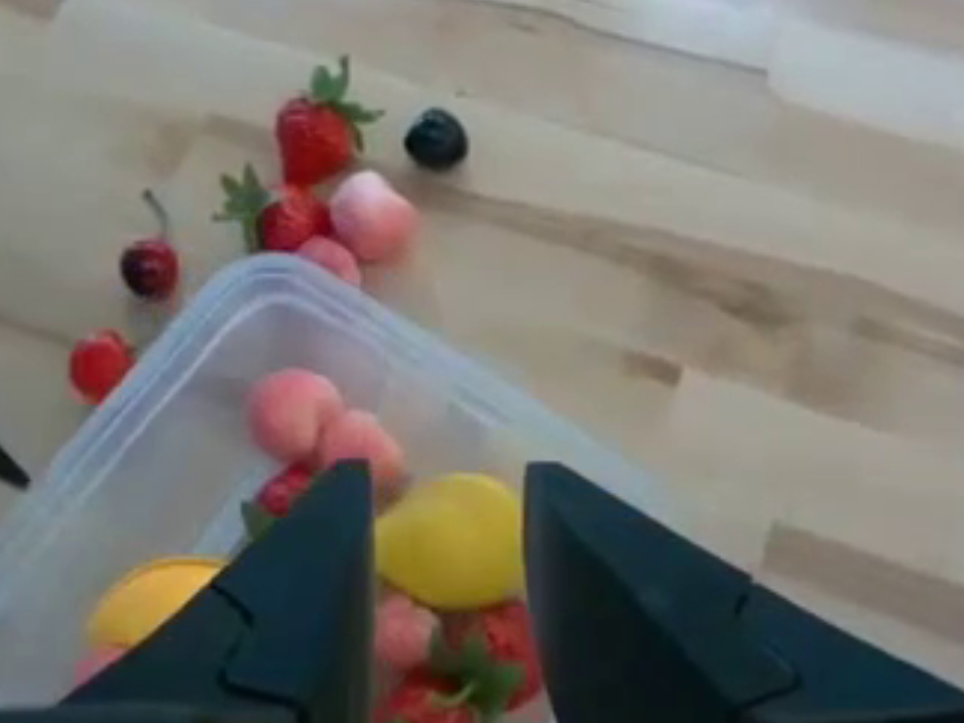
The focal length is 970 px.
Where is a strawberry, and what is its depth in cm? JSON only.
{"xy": [319, 120], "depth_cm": 38.5}
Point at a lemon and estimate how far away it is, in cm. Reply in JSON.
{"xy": [453, 522], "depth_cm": 30.2}
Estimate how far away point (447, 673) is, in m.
0.30
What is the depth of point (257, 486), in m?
0.35
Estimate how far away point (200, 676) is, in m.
0.06
